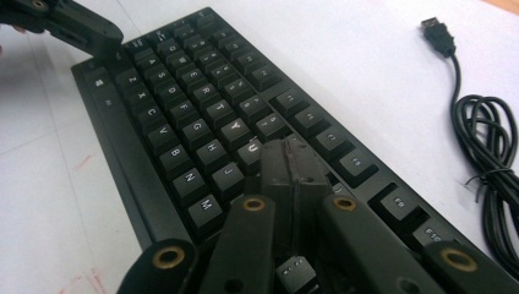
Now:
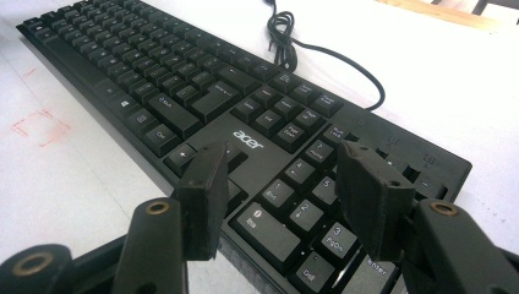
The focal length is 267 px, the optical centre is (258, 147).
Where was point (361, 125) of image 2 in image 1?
out of view
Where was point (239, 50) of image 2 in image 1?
[444, 234]
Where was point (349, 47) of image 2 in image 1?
out of view
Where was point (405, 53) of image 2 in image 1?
out of view
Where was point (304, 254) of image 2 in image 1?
out of view
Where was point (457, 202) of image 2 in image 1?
out of view
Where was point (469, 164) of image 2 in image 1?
out of view
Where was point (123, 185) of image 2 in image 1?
out of view
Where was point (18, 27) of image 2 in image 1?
[75, 71]
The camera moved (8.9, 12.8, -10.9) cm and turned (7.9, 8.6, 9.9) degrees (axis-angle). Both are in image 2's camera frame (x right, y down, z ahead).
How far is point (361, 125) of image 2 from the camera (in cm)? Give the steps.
Match in image 1: out of view, so can't triangulate
Depth by eye: about 17.5 cm
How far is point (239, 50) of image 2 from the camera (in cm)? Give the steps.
Match in image 1: (444, 234)
Lens distortion: small
With the camera's turn undone = (444, 234) rotated by (-7.9, -8.6, -9.9) degrees = (411, 237)
Shift in y = 237 - 50 = 187 px
Pixels from centre = 237 - 147 = 90 px
Depth = (focal length * move down - pixels from centre * move ahead) / shift = (267 * 12.8 - 90 * (-10.9)) / 187 = (3417.6 - (-981)) / 187 = 4398.6 / 187 = 23.5 cm
